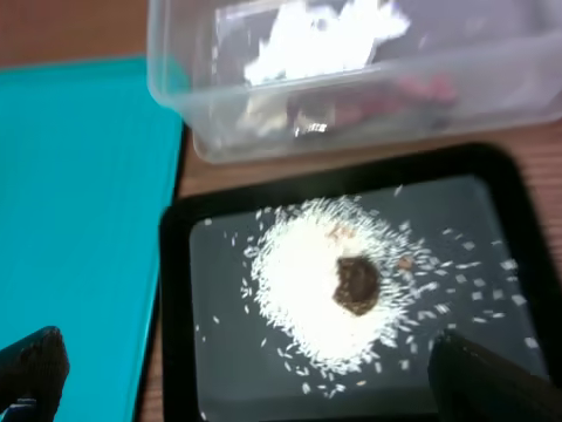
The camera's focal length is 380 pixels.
1. What's the depth of the black tray at (180, 306) in this frame in cm?
31.0
2. Please tell me the depth of pixel (319, 56) as seen from the camera. In cm, please.
34.3
3. What distance is pixel (274, 122) from the camera at in cm?
33.7
4. Would you say pixel (356, 295) sits under 20 cm away from the camera?
No
5. camera distance: pixel (72, 169) less than pixel (466, 174)?
No
